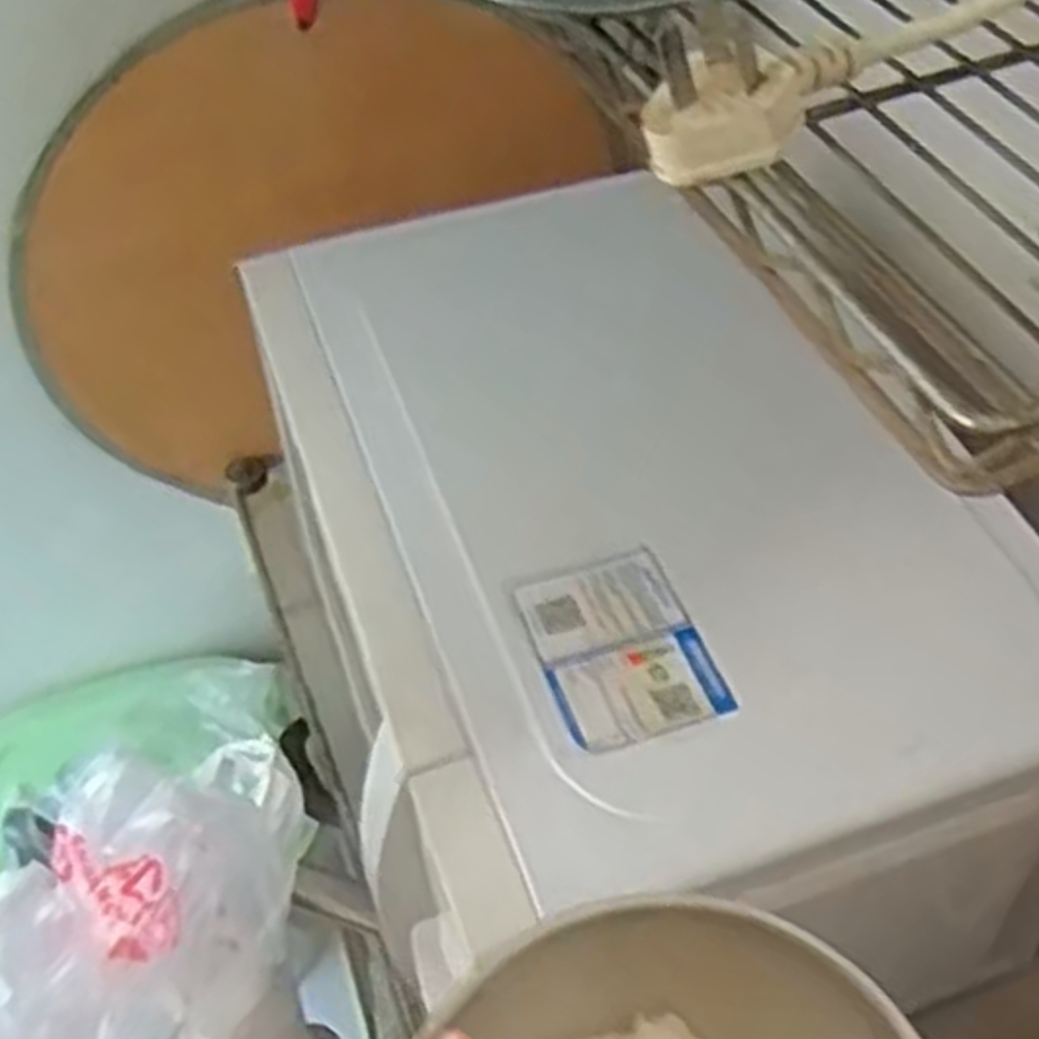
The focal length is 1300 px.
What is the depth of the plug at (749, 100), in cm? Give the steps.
Edge pixels: (664, 68), (859, 68)
True size ≈ 4.6 cm
Size in the image = 859 − 664 = 195 px
Distance = focal length × true size / size in the image = 1300 × 4.6 / 195 = 30.7 cm
